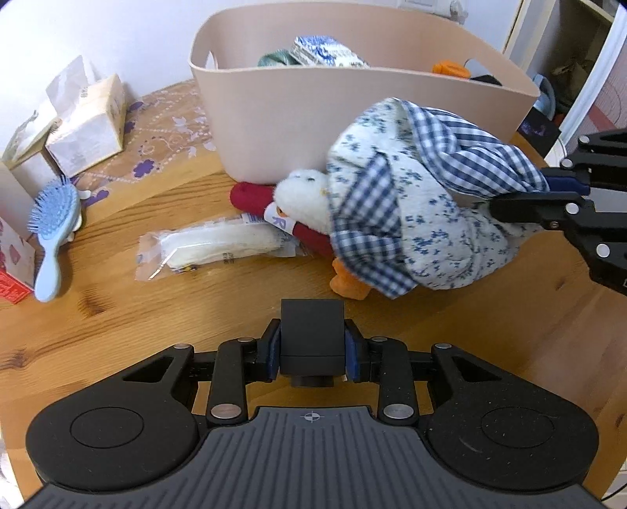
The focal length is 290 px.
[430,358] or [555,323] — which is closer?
[430,358]

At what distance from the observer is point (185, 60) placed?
29.0 cm

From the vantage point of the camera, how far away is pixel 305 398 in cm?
15.9

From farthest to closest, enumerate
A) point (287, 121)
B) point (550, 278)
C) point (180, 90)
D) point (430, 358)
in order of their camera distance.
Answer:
point (180, 90), point (550, 278), point (287, 121), point (430, 358)

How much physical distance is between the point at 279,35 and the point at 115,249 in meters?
0.266

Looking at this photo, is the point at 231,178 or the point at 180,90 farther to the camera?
the point at 180,90

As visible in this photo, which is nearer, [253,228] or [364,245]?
[364,245]

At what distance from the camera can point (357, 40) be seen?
26.4cm

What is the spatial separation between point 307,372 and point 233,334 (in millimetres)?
75

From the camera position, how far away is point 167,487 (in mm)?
36

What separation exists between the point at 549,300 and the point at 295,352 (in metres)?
0.225

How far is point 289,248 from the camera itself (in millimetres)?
199

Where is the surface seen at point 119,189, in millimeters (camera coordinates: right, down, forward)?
(-190, -67, 223)

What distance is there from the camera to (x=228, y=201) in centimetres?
22.2

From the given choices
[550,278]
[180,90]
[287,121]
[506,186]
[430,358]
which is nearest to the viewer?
[430,358]

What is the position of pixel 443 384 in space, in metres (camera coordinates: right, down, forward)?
(0.036, 0.036, 0.076)

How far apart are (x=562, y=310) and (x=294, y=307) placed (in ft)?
0.786

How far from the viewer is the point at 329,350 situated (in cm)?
11.9

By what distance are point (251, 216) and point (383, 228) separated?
0.352 feet

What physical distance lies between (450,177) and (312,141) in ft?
0.299

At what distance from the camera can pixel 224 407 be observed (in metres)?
0.063

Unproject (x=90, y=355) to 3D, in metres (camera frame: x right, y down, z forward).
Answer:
(-0.167, 0.068, 0.155)

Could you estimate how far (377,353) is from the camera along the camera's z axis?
10.1cm
